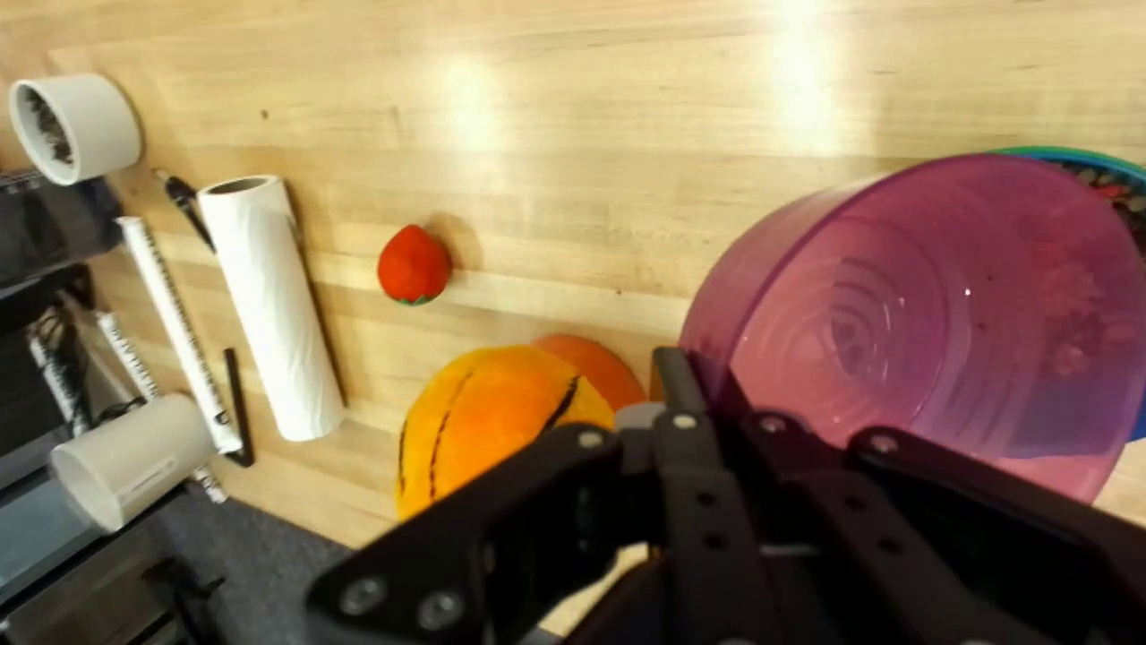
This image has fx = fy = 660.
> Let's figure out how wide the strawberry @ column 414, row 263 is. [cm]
Looks like 4.4 centimetres.
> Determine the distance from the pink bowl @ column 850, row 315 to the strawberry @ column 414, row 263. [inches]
Just about 10.7 inches.
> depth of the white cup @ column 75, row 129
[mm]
Depth: 502 millimetres.
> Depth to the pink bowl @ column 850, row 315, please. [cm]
The pink bowl @ column 850, row 315 sits about 20.7 centimetres away.
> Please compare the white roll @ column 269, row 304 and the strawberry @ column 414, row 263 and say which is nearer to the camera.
The strawberry is closer.
